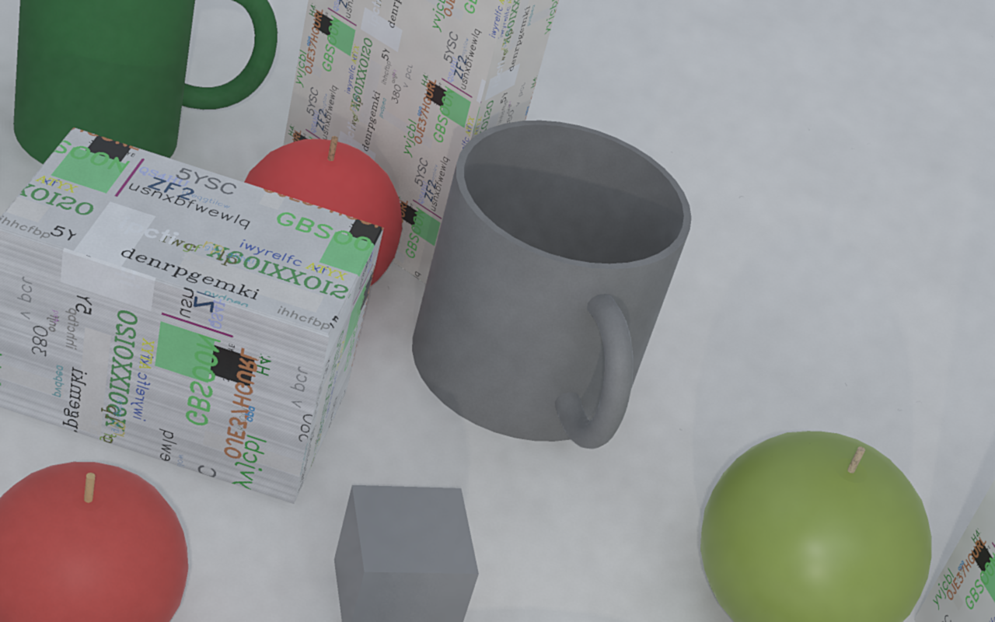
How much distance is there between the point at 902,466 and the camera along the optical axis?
0.706 m

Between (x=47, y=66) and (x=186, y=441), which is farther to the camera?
(x=47, y=66)

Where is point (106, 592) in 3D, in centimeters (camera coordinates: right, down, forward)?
(-11.5, 8.3, 50.8)

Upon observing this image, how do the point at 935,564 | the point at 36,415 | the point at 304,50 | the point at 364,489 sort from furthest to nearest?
the point at 304,50, the point at 935,564, the point at 36,415, the point at 364,489

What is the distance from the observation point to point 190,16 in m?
0.713

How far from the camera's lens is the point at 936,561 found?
0.667 m

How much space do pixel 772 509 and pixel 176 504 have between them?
0.205 m

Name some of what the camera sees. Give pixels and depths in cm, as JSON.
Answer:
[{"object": "block", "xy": [405, 555], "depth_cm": 55.9}]

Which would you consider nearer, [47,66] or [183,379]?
[183,379]

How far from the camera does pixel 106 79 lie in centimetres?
70.1

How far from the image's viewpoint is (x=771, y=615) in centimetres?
57.9

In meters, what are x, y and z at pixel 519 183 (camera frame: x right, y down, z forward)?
(0.009, -0.051, 0.695)

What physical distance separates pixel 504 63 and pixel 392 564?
8.28 inches

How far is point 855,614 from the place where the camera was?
0.573m

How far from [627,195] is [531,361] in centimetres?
8.8

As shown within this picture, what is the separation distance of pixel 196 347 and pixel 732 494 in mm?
188

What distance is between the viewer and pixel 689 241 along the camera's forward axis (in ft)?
2.603

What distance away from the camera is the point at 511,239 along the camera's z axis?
0.617 m
